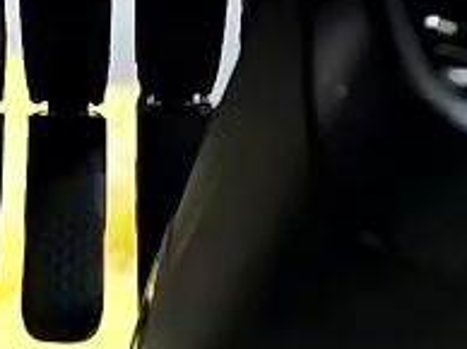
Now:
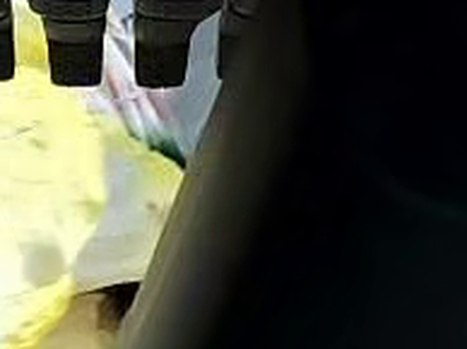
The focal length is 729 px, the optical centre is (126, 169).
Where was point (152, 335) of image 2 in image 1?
on the gripper
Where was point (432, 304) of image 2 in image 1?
on the gripper
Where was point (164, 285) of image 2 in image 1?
on the gripper
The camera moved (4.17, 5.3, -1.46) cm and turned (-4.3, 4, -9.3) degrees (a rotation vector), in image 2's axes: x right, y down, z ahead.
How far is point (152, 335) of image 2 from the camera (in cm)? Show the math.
Same point in image 1: it moves with the camera, so can't triangulate
Depth by eye ≈ 6.7 cm
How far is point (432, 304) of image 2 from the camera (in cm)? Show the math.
Same point in image 1: it moves with the camera, so can't triangulate
Depth by eye ≈ 5.3 cm
